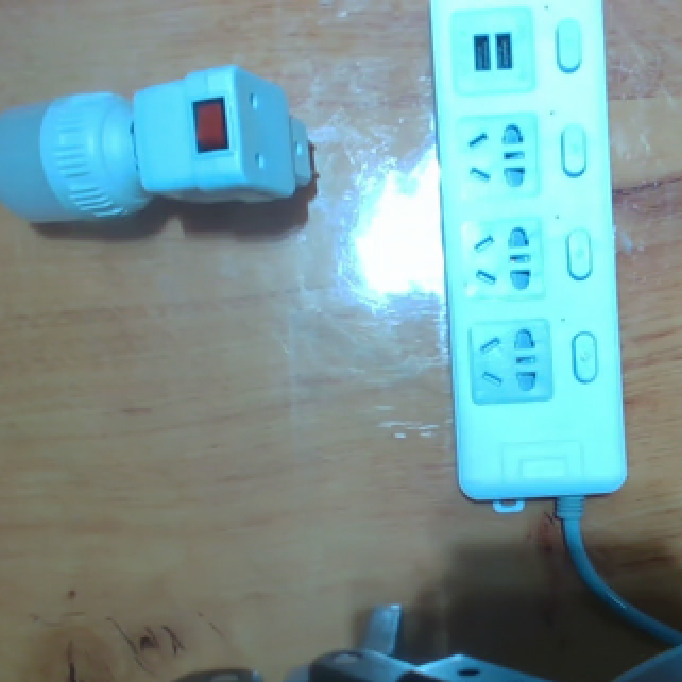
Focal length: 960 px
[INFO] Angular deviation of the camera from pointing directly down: 6 deg
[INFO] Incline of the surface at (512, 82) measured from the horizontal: 2 deg
